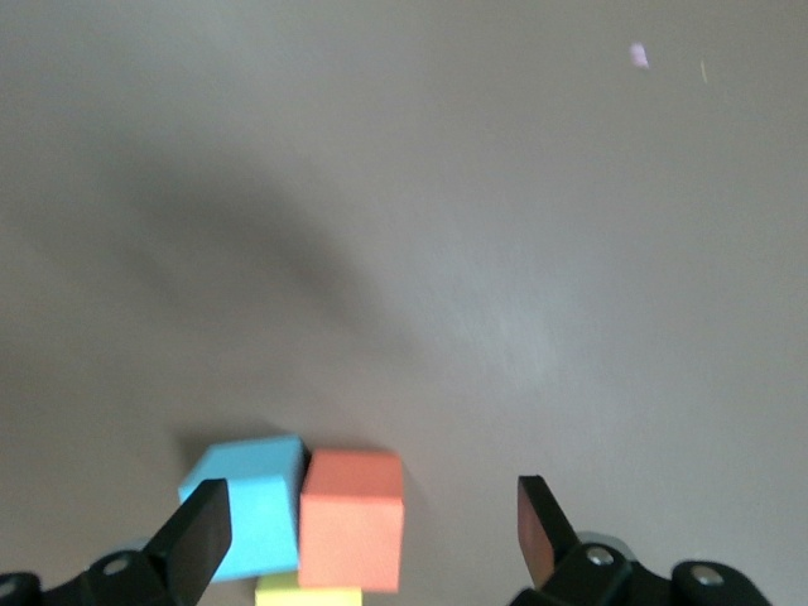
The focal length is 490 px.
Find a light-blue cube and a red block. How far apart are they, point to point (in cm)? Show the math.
Light-blue cube: at (261, 470), depth ≈ 29.6 cm
Red block: at (351, 499), depth ≈ 28.7 cm
Gap in the image plane ≈ 5.7 cm
Depth gap = 29.6 − 28.7 = 0.9 cm
Total distance = √(gap in the image plane² + depth gap²) = √(5.7² + 0.9²) = 5.8 cm
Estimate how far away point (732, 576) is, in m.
0.09
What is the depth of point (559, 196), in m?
0.33
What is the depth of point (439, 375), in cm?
33.8
